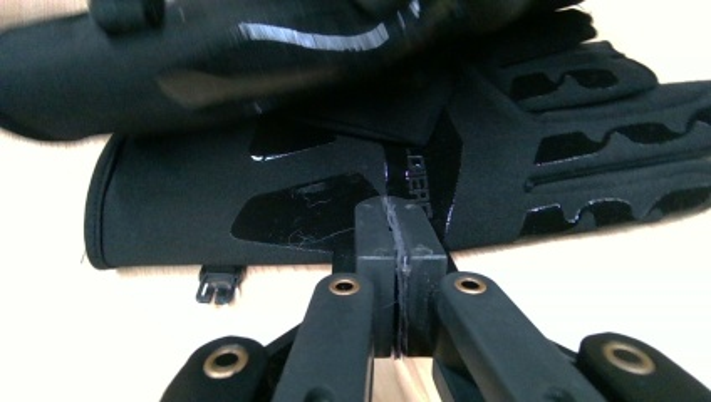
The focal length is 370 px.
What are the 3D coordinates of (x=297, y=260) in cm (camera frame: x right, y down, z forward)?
(-1.8, 1.8, 11.3)

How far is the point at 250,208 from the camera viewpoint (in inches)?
4.84

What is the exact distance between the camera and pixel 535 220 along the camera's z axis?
0.114 m

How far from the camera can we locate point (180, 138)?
0.449 ft

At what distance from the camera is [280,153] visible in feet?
0.445

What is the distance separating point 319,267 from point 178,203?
53 mm

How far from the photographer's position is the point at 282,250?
0.371 feet

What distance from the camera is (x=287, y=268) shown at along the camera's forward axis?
11.5 cm

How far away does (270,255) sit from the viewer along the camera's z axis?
0.372ft

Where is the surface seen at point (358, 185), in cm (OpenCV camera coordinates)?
(0.1, -0.5, 12.6)

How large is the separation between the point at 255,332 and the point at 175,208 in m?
0.051

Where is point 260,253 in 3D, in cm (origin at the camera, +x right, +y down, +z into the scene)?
(-2.9, 1.7, 11.4)

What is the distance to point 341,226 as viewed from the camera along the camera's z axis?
116 mm

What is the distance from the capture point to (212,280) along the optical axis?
0.361ft
